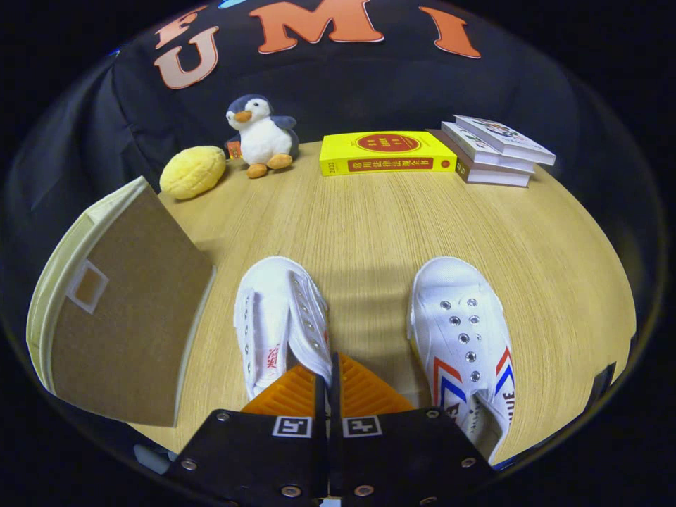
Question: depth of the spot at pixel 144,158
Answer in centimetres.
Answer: About 66.3 centimetres.

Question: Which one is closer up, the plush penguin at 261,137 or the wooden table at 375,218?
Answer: That would be the wooden table.

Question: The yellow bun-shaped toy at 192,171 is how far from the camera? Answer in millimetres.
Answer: Close to 402 millimetres.

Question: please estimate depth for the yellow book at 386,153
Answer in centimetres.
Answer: 38.1 centimetres, roughly.

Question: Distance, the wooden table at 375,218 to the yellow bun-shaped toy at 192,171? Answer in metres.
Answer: Roughly 0.406 metres in a straight line.

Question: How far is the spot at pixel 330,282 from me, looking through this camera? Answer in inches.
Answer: Estimated at 9.9 inches.

